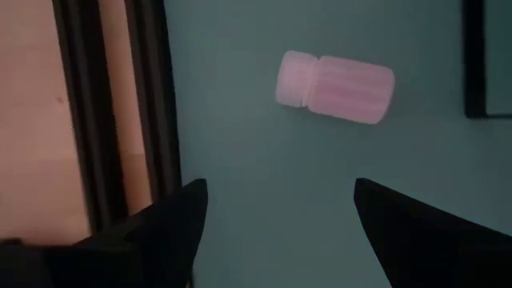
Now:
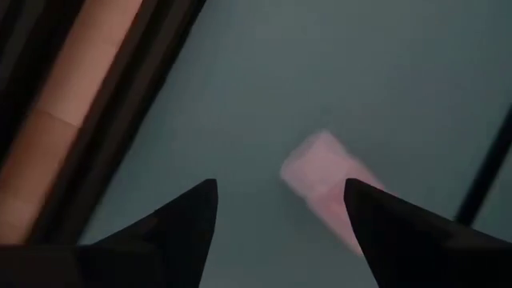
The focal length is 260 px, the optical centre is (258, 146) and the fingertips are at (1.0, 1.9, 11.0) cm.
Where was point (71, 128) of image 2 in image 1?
[142, 156]
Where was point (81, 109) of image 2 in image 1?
[140, 141]
